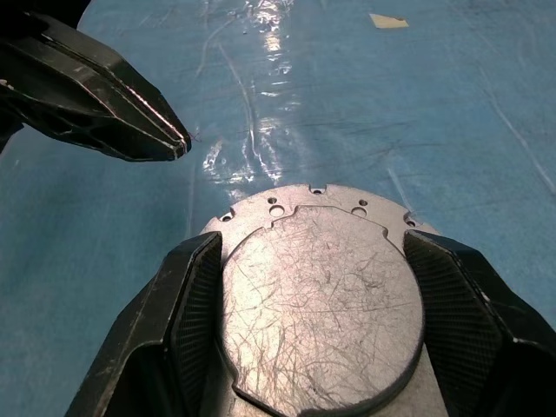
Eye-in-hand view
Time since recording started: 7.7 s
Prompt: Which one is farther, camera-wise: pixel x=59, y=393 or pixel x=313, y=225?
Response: Pixel x=59, y=393.

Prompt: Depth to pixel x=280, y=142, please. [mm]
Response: 195 millimeters.

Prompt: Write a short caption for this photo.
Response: Scratched metal disc between black gripper fingers

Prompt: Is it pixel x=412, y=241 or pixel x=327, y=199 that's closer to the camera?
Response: Pixel x=412, y=241.

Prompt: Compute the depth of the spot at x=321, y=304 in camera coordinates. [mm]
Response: 83 millimeters.

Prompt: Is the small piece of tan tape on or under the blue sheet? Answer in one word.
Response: On

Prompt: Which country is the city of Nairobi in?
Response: Nairobi is in Kenya.

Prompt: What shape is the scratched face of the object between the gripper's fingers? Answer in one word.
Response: Round

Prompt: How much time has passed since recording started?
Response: 7.7 seconds have passed since recording started.

